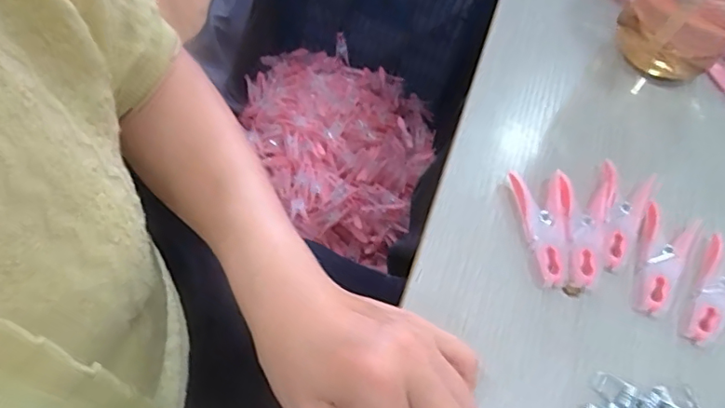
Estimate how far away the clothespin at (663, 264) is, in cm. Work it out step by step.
Edges: (691, 222), (661, 312)
Actual span ≈ 6.1 cm
Span in the image = sqrt((691 - 661)^2 + (312 - 222)^2) = 95 px
Focal length ≈ 540 px
Distance from the camera = focal length * actual span / span in the image = 540 * 6.1 / 95 = 34.7 cm
